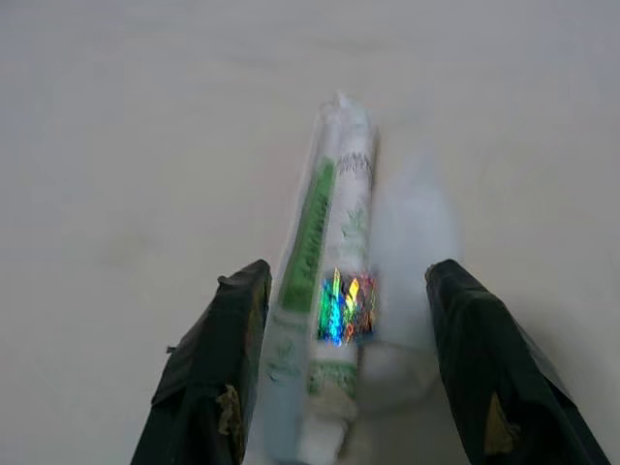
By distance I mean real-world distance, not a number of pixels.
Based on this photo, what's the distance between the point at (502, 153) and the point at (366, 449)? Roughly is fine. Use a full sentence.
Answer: A string stretched from the point at (502, 153) to the point at (366, 449) would measure 11 cm.
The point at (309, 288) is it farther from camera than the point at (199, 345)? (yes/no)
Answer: yes
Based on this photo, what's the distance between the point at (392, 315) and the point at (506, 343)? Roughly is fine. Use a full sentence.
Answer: The Euclidean distance from the point at (392, 315) to the point at (506, 343) measures 5 cm.
